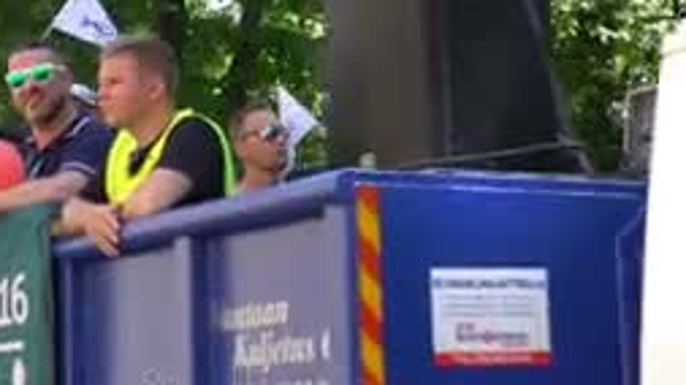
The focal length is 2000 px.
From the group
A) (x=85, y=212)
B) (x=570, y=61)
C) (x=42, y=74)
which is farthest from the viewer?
(x=570, y=61)

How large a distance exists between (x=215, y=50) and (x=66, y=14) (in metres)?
12.8

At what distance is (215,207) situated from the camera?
4.09m

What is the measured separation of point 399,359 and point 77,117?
2.49 m

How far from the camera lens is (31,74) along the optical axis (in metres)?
5.81

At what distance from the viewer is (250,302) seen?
13.1 feet

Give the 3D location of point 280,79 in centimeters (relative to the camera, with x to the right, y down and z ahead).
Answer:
(-67, -121, 2151)

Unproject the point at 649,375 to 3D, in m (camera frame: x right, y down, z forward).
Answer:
(0.49, 0.29, 3.24)

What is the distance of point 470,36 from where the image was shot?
4.84 m

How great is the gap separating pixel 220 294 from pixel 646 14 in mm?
10258

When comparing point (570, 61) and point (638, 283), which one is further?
point (570, 61)

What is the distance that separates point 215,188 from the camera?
481 centimetres

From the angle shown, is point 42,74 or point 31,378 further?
point 42,74

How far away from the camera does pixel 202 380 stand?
13.6 feet

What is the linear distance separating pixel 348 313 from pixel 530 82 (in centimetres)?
151

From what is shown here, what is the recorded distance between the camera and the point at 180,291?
425 centimetres

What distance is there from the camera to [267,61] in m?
21.4

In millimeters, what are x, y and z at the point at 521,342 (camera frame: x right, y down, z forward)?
(336, 283, 3791)

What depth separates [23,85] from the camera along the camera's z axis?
19.1 feet

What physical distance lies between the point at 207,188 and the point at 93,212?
29 centimetres

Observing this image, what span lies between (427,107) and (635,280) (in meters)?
1.04

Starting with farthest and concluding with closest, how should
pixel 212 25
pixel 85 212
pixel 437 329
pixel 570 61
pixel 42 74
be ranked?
pixel 212 25 → pixel 570 61 → pixel 42 74 → pixel 85 212 → pixel 437 329
